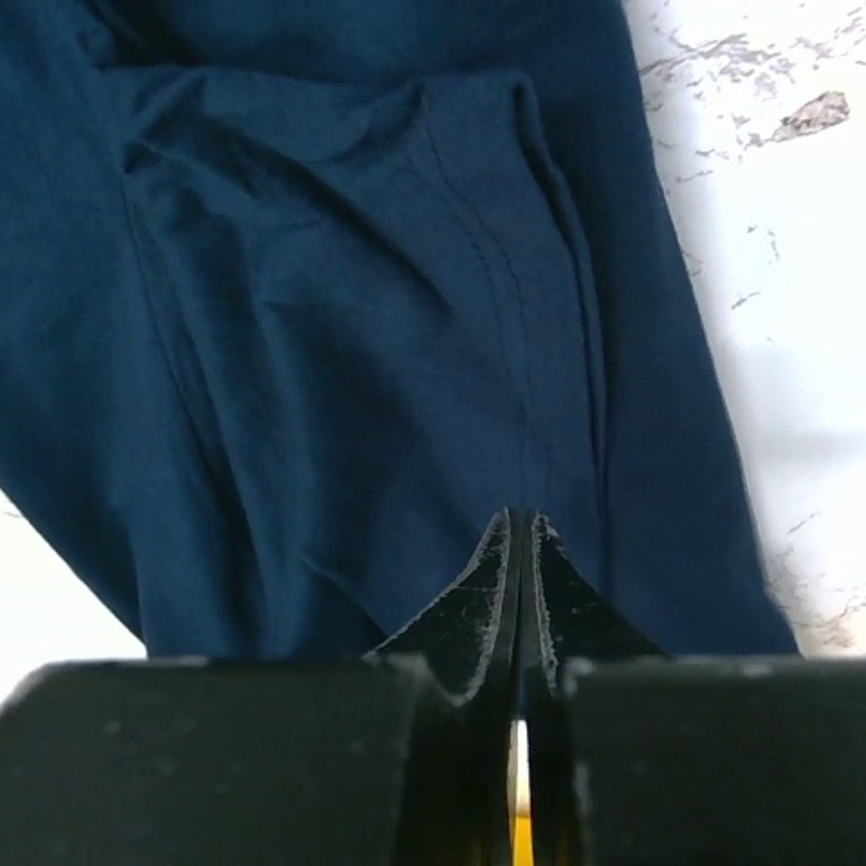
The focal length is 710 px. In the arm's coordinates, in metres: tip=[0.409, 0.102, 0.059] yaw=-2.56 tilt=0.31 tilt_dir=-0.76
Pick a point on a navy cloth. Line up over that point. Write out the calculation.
Navy cloth: pixel (323, 287)
Going straight down, the gripper lands at: (531, 448)
Error right in the image ≈ -0.045 m
Error up in the image ≈ 0.042 m
Image right, in the arm's axes = (cos(yaw), sin(yaw)) = (cos(-2.56), sin(-2.56)) = (-0.836, -0.549)
Image up, in the arm's axes = (-sin(yaw), cos(yaw)) = (0.549, -0.836)
Move = error right × image right + error up × image up = -0.045 × (-0.836, -0.549) + 0.042 × (0.549, -0.836) = (0.061, -0.010) m
Target = tip + move = (0.409, 0.102) + (0.061, -0.010) = (0.470, 0.092) m
Length of the move = √(0.061² + (-0.010)²) = 0.062 m
Already lined up (within 0.02 m)? 0.062 ≥ 0.02, so no
